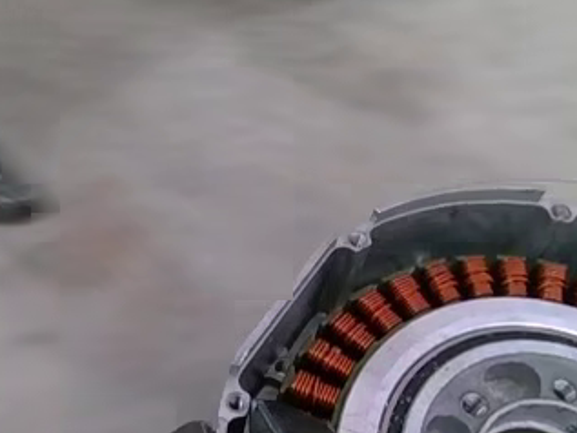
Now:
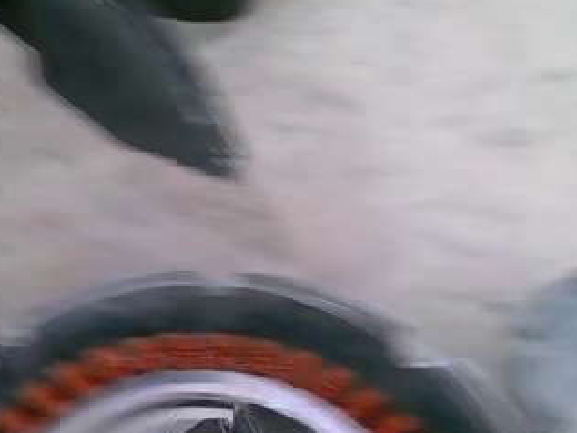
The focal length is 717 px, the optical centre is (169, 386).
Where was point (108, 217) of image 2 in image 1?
[161, 186]
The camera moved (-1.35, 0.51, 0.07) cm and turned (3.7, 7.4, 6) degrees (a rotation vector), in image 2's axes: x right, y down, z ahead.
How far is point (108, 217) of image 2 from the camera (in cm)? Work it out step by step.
Same point in image 1: (161, 186)
Lens distortion: small
Corrected for the turn = (161, 186) rotated by (-3.7, -7.4, -6) degrees = (50, 240)
Parallax in x = 50 - 108 = -58 px
Pixels from centre = 50 - 169 = -119 px
Depth = (focal length * move right - pixels from centre * move ahead) / parallax = (717 * (-1.35) - (-119) * 0.07) / (-58) = (-967.95 - (-8.33)) / (-58) = -959.62 / (-58) = 16.5 cm
